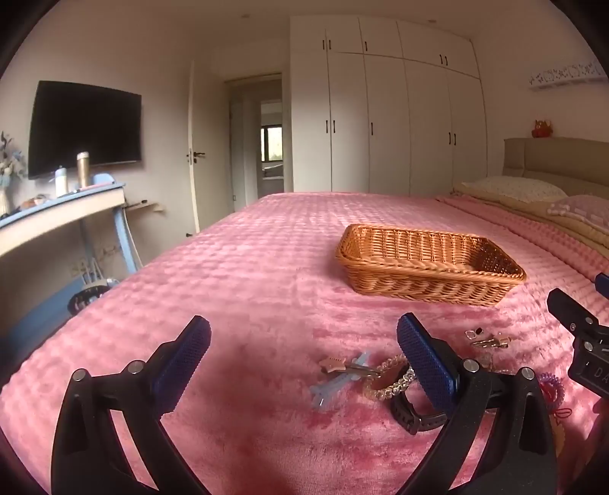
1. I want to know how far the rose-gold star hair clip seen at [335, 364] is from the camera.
Around 18.6cm.
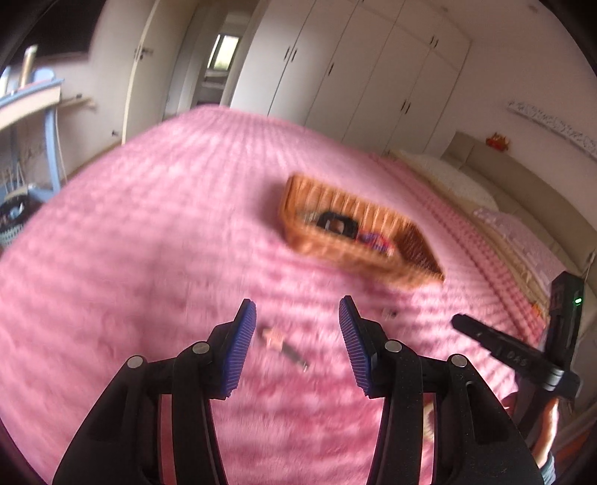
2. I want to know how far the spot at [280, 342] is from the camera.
Around 21.3cm.
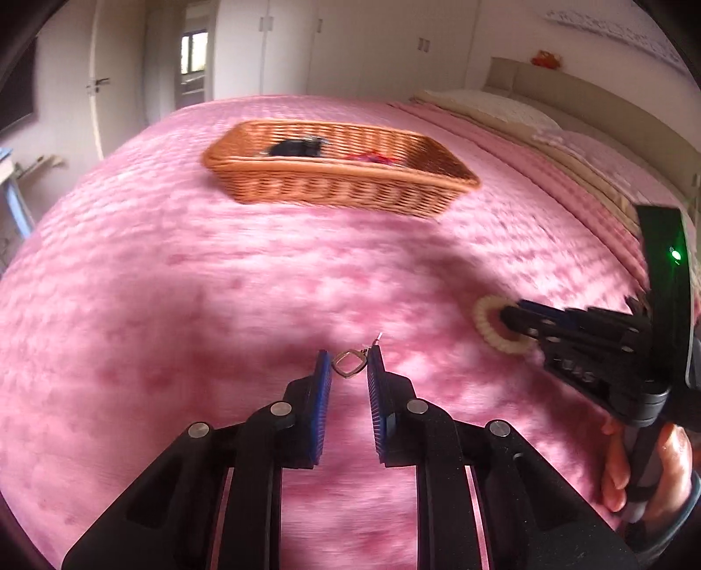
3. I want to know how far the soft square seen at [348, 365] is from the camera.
Around 14.8cm.
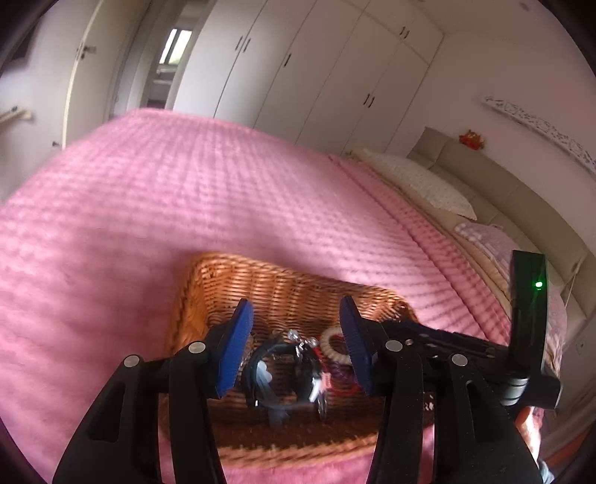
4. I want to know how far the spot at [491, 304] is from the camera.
Around 56.6cm.
